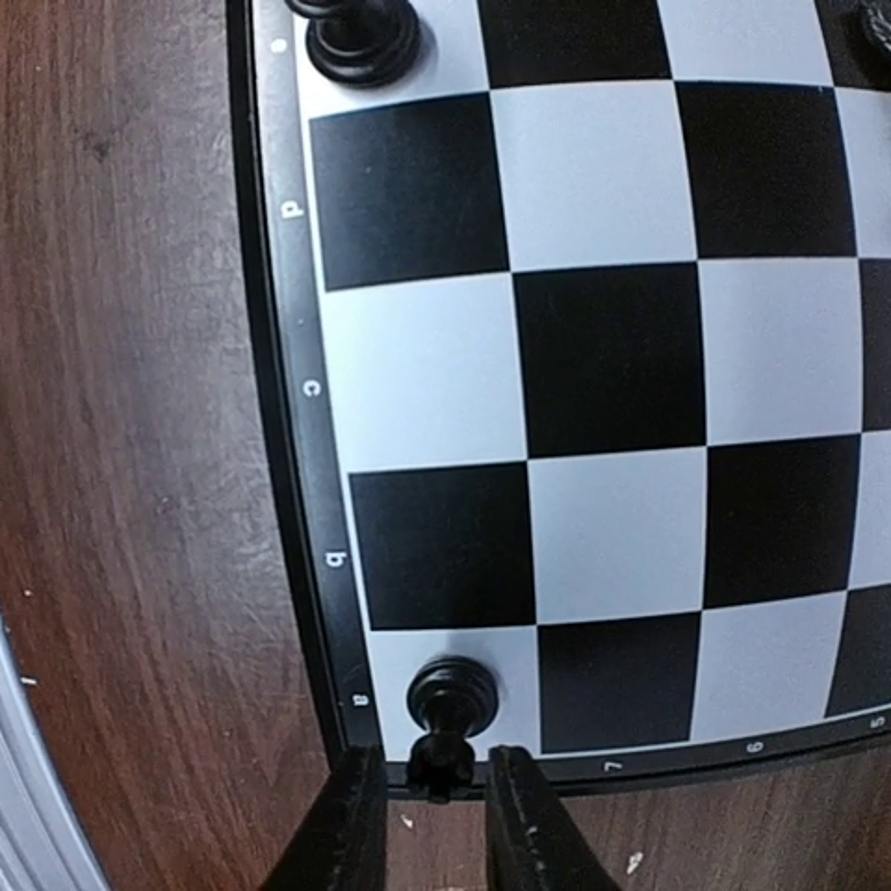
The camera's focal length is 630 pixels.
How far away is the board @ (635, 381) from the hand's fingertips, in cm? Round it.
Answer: 7 centimetres
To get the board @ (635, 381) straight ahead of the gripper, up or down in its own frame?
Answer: up
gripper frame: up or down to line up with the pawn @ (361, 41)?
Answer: up
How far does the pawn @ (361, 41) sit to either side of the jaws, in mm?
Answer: left 12 millimetres
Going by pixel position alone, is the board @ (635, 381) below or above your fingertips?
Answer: above
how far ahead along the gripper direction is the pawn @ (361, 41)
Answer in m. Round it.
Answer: 0.04 metres
